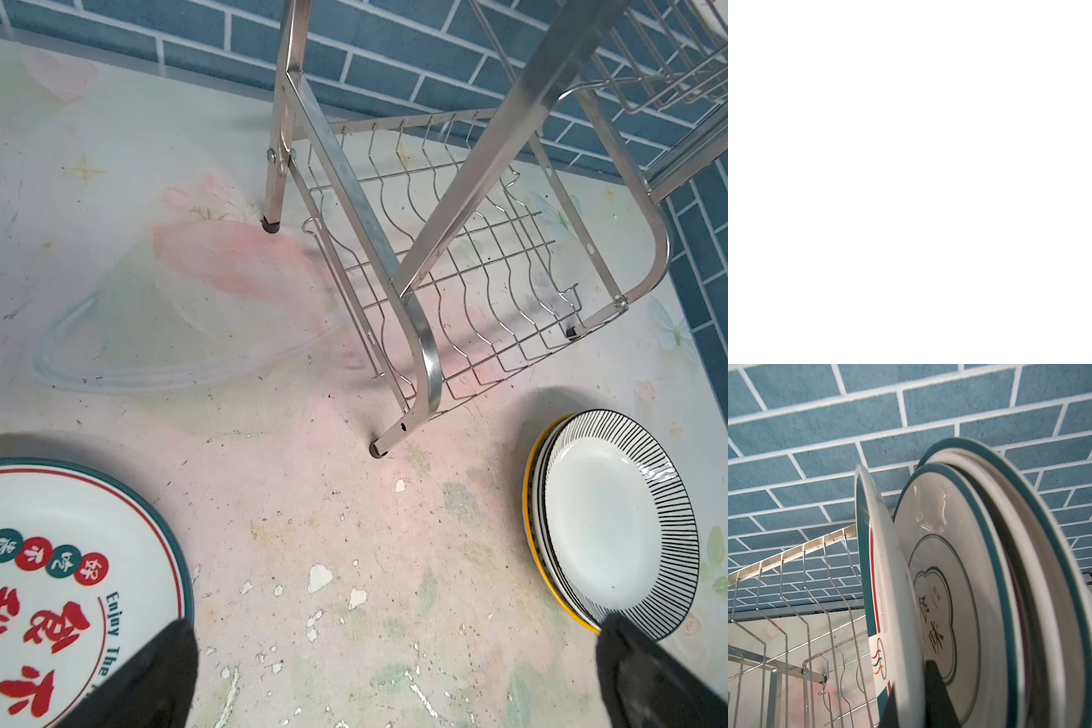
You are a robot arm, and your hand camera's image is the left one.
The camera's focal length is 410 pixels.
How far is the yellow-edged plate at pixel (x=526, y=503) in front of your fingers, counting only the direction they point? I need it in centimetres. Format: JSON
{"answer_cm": 22.7}

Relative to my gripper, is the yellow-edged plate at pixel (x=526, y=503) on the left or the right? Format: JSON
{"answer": "right"}

